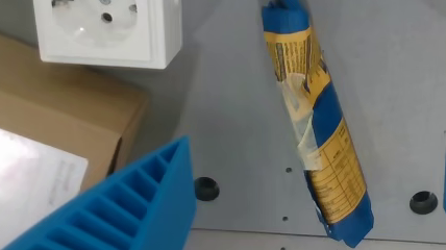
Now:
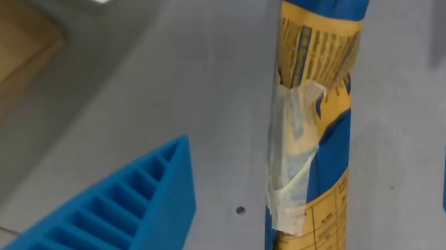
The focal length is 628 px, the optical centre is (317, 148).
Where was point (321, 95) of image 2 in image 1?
[303, 79]
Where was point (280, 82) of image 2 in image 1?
[277, 80]
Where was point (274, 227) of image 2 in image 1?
[304, 169]
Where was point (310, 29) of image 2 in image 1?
[280, 44]
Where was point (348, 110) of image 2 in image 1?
[330, 83]
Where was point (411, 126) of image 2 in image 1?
[376, 80]
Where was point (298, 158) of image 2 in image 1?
[302, 121]
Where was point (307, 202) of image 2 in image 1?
[319, 147]
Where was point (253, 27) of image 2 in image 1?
[255, 52]
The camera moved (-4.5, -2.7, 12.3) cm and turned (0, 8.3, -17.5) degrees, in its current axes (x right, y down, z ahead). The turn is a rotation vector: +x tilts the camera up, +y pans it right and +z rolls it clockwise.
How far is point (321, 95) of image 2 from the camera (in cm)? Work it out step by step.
In image 1: (303, 79)
Lens distortion: small
Without the rotation = (303, 79) rotated by (0, -8.3, 17.5) degrees = (234, 63)
Disparity in x = 234 − 321 = -87 px
Pixels from centre = 234 − 317 = -83 px
Depth = (focal length × move right − pixels from centre × move ahead) ÷ disparity = (628 × (-4.5) − (-83) × 12.3) ÷ (-87) = (-2826 − (-1020.9)) ÷ (-87) = -1805.1 ÷ (-87) = 20.7 cm
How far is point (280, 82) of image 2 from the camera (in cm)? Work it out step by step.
In image 1: (277, 80)
Lens distortion: small
Without the rotation = (277, 80) rotated by (0, -8.3, 17.5) degrees = (209, 56)
Disparity in x = 209 − 280 = -71 px
Pixels from centre = 209 − 317 = -108 px
Depth = (focal length × move right − pixels from centre × move ahead) ÷ disparity = (628 × (-4.5) − (-108) × 12.3) ÷ (-71) = (-2826 − (-1328.4)) ÷ (-71) = -1497.6 ÷ (-71) = 21.1 cm
